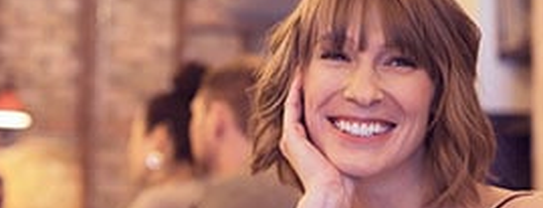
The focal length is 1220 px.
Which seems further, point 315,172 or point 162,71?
point 162,71

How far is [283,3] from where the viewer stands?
25.0 ft

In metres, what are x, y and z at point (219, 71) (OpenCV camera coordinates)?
(-0.13, -0.08, 2.97)

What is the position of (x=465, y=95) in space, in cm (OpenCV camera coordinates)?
(26, -1, 168)

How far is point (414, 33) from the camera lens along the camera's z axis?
1.62m

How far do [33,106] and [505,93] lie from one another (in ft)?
10.9

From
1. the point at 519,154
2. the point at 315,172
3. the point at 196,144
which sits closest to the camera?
the point at 315,172

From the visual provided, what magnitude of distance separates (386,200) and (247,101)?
125cm

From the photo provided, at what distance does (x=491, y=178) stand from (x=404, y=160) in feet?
0.80

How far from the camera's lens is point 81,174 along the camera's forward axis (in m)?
7.82

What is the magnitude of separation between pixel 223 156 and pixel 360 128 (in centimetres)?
132

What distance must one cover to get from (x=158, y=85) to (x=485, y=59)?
2888 millimetres

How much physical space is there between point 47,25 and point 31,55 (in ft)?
0.74

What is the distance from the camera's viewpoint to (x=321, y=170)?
1.60m

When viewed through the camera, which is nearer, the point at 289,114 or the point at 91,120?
the point at 289,114

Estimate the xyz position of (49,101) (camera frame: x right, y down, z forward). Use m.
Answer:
(-1.43, -0.01, 7.86)

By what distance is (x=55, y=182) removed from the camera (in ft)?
25.6

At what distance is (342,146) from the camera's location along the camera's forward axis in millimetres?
1656

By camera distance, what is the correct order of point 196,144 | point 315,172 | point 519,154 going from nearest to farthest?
point 315,172
point 196,144
point 519,154

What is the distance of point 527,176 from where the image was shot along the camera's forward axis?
5603 millimetres

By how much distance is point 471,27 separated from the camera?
1.69 m

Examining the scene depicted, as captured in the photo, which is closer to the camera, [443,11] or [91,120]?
[443,11]

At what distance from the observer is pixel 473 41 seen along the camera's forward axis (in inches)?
66.6
